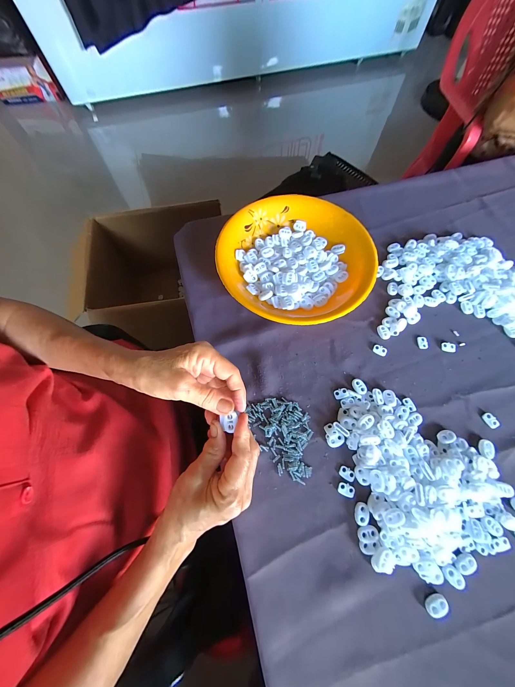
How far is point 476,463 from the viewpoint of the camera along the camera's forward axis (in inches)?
10.96

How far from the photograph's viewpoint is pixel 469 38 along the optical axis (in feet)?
2.10

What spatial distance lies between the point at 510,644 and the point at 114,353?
492mm

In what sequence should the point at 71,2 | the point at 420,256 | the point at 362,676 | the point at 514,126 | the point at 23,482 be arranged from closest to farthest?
the point at 23,482 → the point at 362,676 → the point at 420,256 → the point at 514,126 → the point at 71,2

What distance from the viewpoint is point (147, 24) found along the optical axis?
50.51 inches

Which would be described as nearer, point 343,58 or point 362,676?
point 362,676

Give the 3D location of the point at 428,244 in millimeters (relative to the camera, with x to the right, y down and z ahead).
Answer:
(297, -171, 408)

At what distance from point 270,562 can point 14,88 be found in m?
3.00

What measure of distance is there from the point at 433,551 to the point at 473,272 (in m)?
0.39

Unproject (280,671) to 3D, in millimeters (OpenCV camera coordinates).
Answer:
(22, 316, 226)

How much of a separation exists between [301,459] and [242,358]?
150mm

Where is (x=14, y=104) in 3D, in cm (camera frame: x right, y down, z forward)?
(-173.6, -170.6, 168.0)

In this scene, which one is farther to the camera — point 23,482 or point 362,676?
point 362,676

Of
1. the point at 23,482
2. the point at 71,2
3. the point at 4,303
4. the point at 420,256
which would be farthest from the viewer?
the point at 71,2

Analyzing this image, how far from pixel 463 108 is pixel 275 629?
4.297 ft

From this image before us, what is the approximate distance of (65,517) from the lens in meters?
0.21

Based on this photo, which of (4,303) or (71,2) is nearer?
(4,303)

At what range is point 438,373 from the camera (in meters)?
0.34

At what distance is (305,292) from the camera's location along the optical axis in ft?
1.17

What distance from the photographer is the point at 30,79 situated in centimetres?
162.8

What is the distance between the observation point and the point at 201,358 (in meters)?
0.23

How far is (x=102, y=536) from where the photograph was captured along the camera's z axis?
232 mm

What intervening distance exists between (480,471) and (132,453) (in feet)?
1.32
